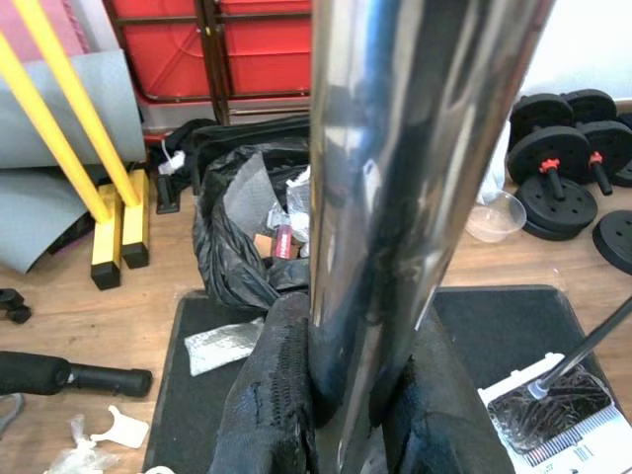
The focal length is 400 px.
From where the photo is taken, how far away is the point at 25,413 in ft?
2.485

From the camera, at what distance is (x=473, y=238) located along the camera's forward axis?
1.026 m

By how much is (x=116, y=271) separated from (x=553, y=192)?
3.578 feet

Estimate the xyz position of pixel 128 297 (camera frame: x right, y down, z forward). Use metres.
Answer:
(-0.442, 0.143, 0.911)

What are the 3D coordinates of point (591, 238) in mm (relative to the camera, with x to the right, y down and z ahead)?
(706, 7, 1031)

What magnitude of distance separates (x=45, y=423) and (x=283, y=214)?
606 mm

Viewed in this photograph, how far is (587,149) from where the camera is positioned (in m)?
1.023

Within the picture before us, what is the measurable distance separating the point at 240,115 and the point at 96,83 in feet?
1.159

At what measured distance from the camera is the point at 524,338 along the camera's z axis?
847mm

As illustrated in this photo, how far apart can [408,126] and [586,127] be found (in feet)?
4.069

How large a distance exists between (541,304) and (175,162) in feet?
3.237

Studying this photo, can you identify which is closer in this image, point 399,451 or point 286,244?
point 399,451

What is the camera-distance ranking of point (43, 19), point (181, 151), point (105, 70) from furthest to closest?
1. point (181, 151)
2. point (105, 70)
3. point (43, 19)

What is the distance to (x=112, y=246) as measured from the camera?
93.3 centimetres

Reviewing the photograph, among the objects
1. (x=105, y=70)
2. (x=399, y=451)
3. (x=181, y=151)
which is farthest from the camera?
(x=181, y=151)

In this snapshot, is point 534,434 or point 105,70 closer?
point 534,434

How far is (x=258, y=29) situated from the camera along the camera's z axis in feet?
3.060

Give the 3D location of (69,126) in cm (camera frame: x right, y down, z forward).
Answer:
(-52.8, -22.9, 82.8)

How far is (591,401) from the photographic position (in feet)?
2.297

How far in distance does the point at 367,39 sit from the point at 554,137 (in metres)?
1.156

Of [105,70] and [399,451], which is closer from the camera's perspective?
[399,451]

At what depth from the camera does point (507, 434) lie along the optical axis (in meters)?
0.668

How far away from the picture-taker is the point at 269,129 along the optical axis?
835 mm
